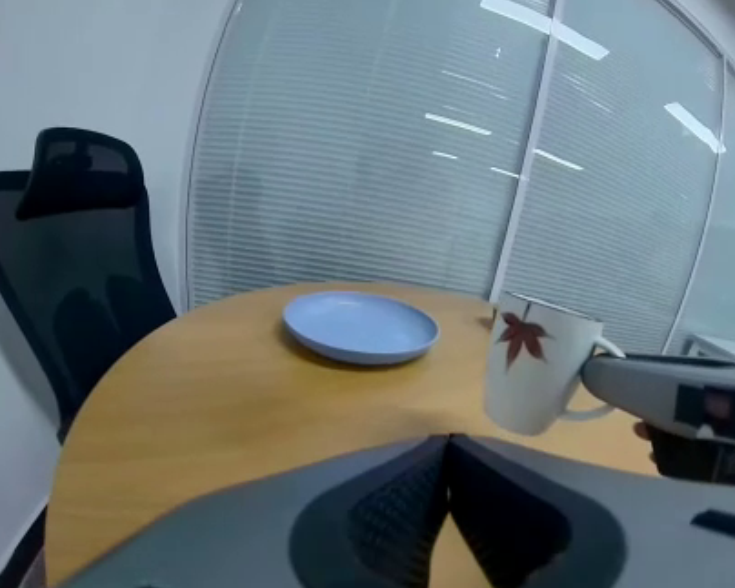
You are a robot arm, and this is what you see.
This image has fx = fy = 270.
please estimate depth for the spot at (617,277)
I need it in millimeters. Answer in a sentence.
Answer:
The depth is 793 millimeters.
What depth would a depth sensor at the camera report for the spot at (350,419) (millimeters)? Answer in a sentence.
Answer:
I'd estimate 261 millimeters.
How far into the scene is the spot at (406,508), counting from the camera (millimeters)? Tell me briefly.
Answer:
Maybe 73 millimeters.
What's the range from the camera to the spot at (381,324) (millimeters)? Tell me briefly.
Answer:
Roughly 490 millimeters from the viewpoint.
Need depth of the spot at (424,288) from the camera. I need it in millimeters. Tell me briefly.
Answer:
Close to 839 millimeters.
How far away from the viewer does the spot at (226,212) sit (millimeters)? Answer in a sentence.
Answer:
It's about 870 millimeters away.
What's the camera depth reading for the spot at (231,141) (millimeters)? Answer in a sentence.
Answer:
It's 810 millimeters away.
